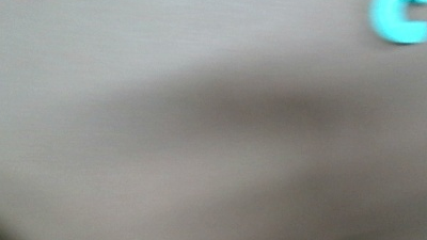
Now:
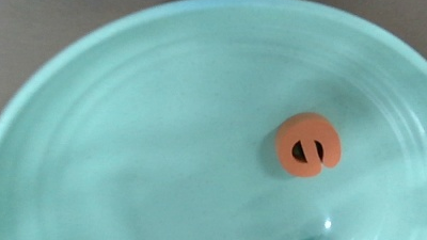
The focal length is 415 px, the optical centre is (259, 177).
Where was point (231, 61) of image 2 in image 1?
out of view
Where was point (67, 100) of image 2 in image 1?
out of view
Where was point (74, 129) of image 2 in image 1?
out of view
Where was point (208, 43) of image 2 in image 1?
out of view
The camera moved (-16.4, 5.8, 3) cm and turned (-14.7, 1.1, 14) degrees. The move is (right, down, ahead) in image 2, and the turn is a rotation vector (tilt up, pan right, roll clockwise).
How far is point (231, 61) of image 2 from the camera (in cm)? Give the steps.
Same point in image 1: out of view, so can't triangulate
Estimated depth ≈ 14.3 cm
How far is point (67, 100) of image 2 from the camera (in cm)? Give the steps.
Same point in image 1: out of view, so can't triangulate
Estimated depth ≈ 13.7 cm
